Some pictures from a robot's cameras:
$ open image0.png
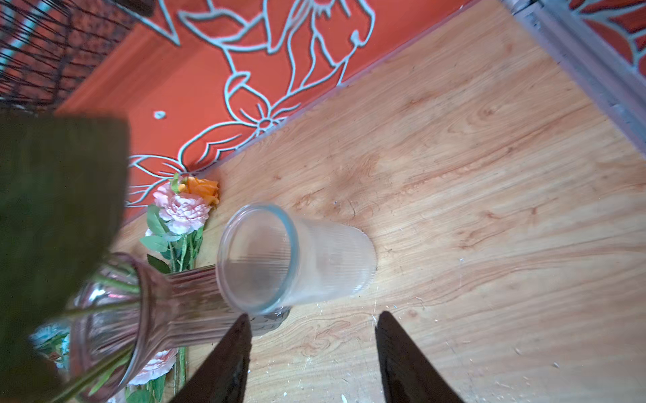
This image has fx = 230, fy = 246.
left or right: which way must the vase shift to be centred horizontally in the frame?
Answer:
right
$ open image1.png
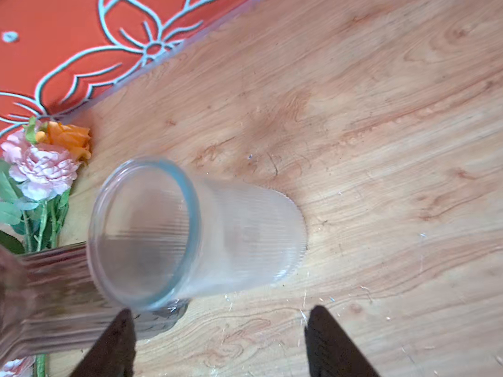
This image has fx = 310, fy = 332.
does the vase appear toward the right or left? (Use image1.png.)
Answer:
left
